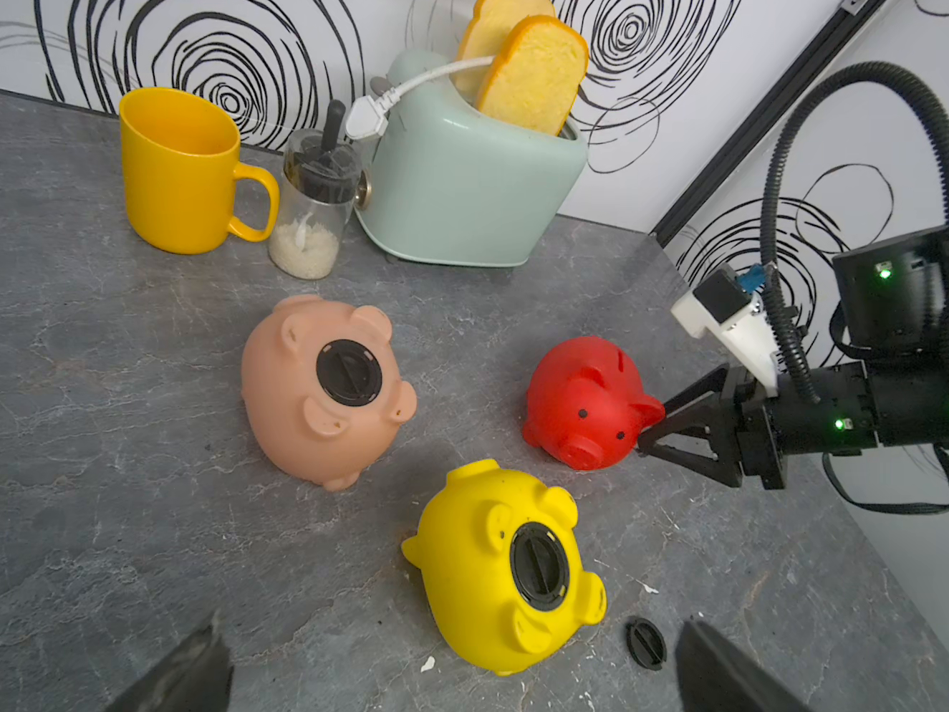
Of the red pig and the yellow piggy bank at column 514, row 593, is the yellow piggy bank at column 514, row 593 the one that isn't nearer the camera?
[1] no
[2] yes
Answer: 1
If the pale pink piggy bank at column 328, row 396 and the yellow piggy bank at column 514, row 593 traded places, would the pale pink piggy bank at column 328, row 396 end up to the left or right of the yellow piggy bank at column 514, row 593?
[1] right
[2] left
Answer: 1
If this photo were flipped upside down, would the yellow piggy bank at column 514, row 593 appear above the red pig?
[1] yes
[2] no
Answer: 1
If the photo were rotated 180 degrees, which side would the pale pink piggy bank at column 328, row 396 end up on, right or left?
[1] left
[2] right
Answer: 2
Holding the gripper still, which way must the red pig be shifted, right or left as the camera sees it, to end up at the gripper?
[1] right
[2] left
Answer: 2
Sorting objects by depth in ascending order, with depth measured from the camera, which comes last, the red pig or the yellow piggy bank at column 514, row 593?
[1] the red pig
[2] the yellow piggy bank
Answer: 1
